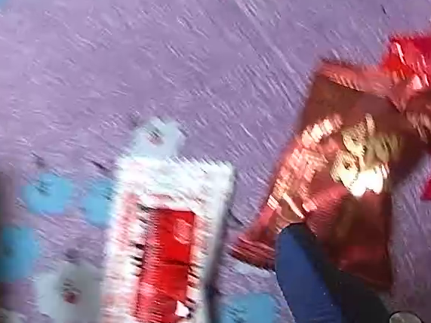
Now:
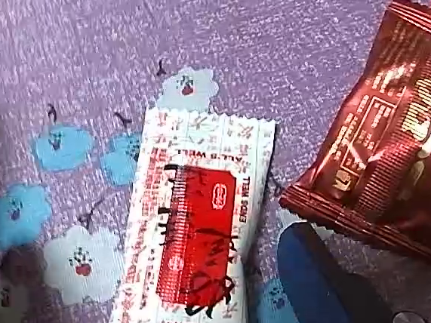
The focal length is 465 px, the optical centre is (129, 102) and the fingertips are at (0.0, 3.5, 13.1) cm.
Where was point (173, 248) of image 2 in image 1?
[145, 277]
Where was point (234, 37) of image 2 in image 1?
[198, 90]
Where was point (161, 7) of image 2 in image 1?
[134, 66]
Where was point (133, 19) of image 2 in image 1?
[109, 77]
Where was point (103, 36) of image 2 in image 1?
[83, 94]
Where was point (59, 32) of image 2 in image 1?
[43, 90]
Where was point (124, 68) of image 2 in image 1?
[102, 122]
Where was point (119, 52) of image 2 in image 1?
[97, 108]
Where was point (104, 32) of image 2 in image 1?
[84, 89]
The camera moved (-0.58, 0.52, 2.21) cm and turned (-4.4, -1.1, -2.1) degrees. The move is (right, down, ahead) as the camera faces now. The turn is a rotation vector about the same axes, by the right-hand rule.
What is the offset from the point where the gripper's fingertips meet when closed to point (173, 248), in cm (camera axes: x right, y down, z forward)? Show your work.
Same point in image 1: (145, 277)
Lens distortion: too large to triangulate
Depth by eye ≈ 11.5 cm
Right of the camera ≈ 1.1 cm
Down from the camera ≈ 3.8 cm
Offset = (right, down, depth) - fingertips = (1.1, 3.8, 11.5) - (0.0, 3.5, 13.1) = (1.1, 0.3, -1.6) cm
Would closing now pinch that exact spot? yes
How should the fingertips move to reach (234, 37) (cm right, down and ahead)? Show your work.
Same point in image 1: (198, 90)
Lens distortion: too large to triangulate
Depth by eye ≈ 15.5 cm
Right of the camera = (x - centre x) · depth / focal length = (234 - 129) · 15.5 / 465 = 3.5 cm
Down from the camera = (y - centre y) · depth / focal length = (37 - 102) · 15.5 / 465 = -2.2 cm
Offset = (right, down, depth) - fingertips = (3.5, -2.2, 15.5) - (0.0, 3.5, 13.1) = (3.5, -5.7, 2.4) cm
Would closing now pinch that exact spot? no
